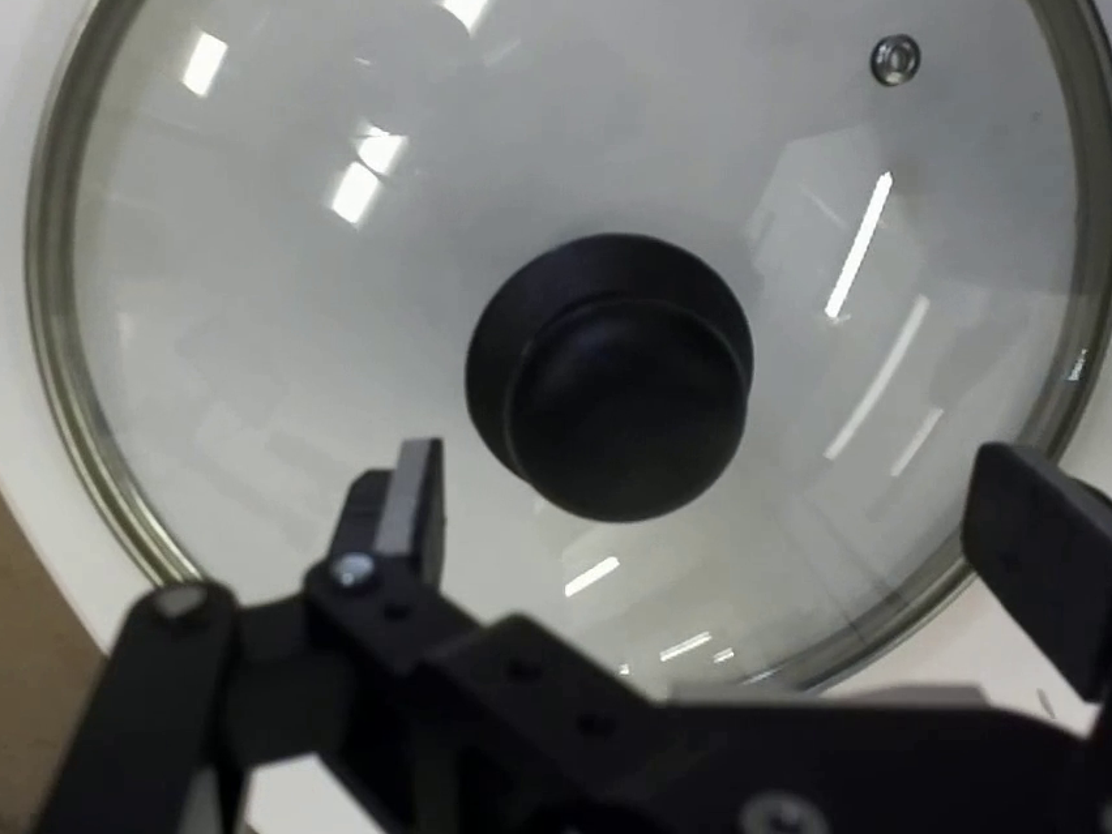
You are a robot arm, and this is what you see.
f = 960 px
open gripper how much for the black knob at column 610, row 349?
2.3 inches
